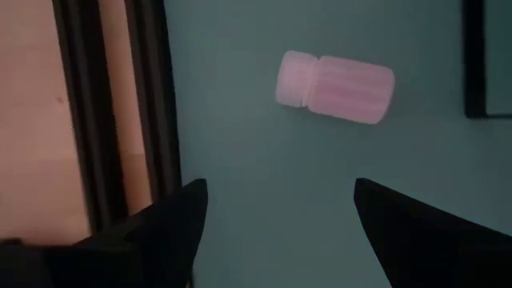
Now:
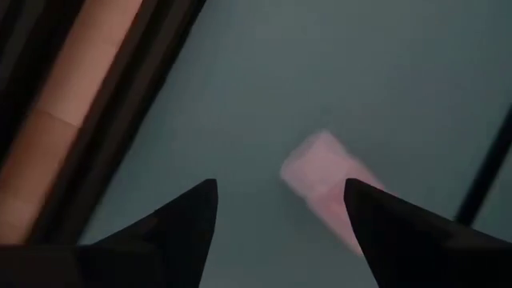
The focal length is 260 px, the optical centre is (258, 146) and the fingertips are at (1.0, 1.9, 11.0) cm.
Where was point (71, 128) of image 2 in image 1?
[142, 156]
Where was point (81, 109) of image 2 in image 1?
[140, 141]
